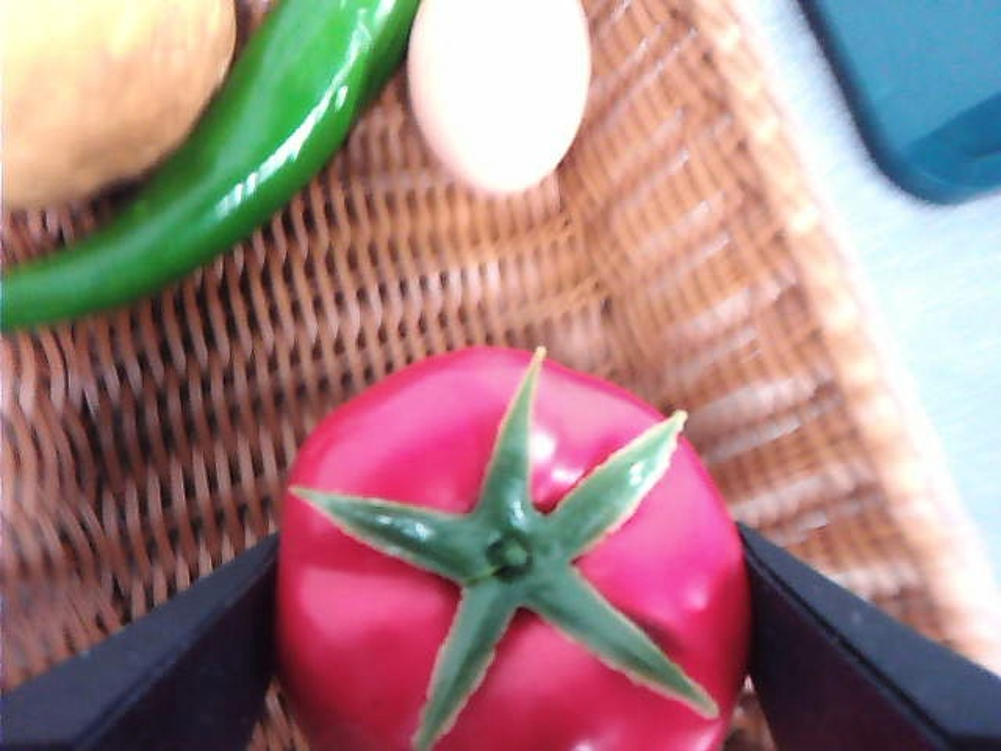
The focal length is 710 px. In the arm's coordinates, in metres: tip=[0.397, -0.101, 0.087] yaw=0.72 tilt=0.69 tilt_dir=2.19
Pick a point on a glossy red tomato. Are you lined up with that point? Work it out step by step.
Glossy red tomato: pixel (516, 564)
Where the gripper would land if it went straight down: (518, 547)
Gap right in the picture ≈ -0.003 m
Gap up in the picture ≈ -0.004 m
Picture right, in the arm's axes = (cos(yaw), sin(yaw)) = (cos(0.72), sin(0.72)) = (0.752, 0.659)
Picture up, in the arm's axes = (-sin(yaw), cos(yaw)) = (-0.659, 0.752)
Move = gap right × picture right + gap up × picture up = -0.003 × (0.752, 0.659) + (-0.004) × (-0.659, 0.752) = (0.000, -0.005) m
Goal = tip + move = (0.397, -0.101) + (0.000, -0.005) = (0.397, -0.106) m
Length of the move = √(0.000² + (-0.005)²) = 0.005 m
Lined up (within 0.02 m)? 0.005 < 0.02, so yes
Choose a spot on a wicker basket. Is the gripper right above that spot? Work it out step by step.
Wicker basket: pixel (471, 268)
Where the gripper would land if it went straight down: (518, 547)
Gap right in the picture ≈ -0.009 m
Gap up in the picture ≈ 0.077 m
Picture right, in the arm's axes = (cos(yaw), sin(yaw)) = (cos(0.72), sin(0.72)) = (0.752, 0.659)
Picture up, in the arm's axes = (-sin(yaw), cos(yaw)) = (-0.659, 0.752)
Move = gap right × picture right + gap up × picture up = -0.009 × (0.752, 0.659) + 0.077 × (-0.659, 0.752) = (-0.058, 0.052) m
Goal = tip + move = (0.397, -0.101) + (-0.058, 0.052) = (0.339, -0.049) m
Length of the move = √((-0.058)² + 0.052²) = 0.078 m
Lined up (within 0.02 m)? 0.078 ≥ 0.02, so no
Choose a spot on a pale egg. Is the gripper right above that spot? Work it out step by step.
Pale egg: pixel (499, 79)
Where the gripper would land if it went straight down: (518, 547)
Gap right in the picture ≈ -0.003 m
Gap up in the picture ≈ 0.105 m
Picture right, in the arm's axes = (cos(yaw), sin(yaw)) = (cos(0.72), sin(0.72)) = (0.752, 0.659)
Picture up, in the arm's axes = (-sin(yaw), cos(yaw)) = (-0.659, 0.752)
Move = gap right × picture right + gap up × picture up = -0.003 × (0.752, 0.659) + 0.105 × (-0.659, 0.752) = (-0.071, 0.077) m
Goal = tip + move = (0.397, -0.101) + (-0.071, 0.077) = (0.326, -0.024) m
Length of the move = √((-0.071)² + 0.077²) = 0.105 m
Lined up (within 0.02 m)? 0.105 ≥ 0.02, so no
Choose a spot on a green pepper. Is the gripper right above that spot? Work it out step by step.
Green pepper: pixel (236, 157)
Where the gripper would land if it went straight down: (518, 547)
Gap right in the picture ≈ -0.062 m
Gap up in the picture ≈ 0.088 m
Picture right, in the arm's axes = (cos(yaw), sin(yaw)) = (cos(0.72), sin(0.72)) = (0.752, 0.659)
Picture up, in the arm's axes = (-sin(yaw), cos(yaw)) = (-0.659, 0.752)
Move = gap right × picture right + gap up × picture up = -0.062 × (0.752, 0.659) + 0.088 × (-0.659, 0.752) = (-0.105, 0.025) m
Goal = tip + move = (0.397, -0.101) + (-0.105, 0.025) = (0.292, -0.076) m
Length of the move = √((-0.105)² + 0.025²) = 0.108 m
Lined up (within 0.02 m)? 0.108 ≥ 0.02, so no
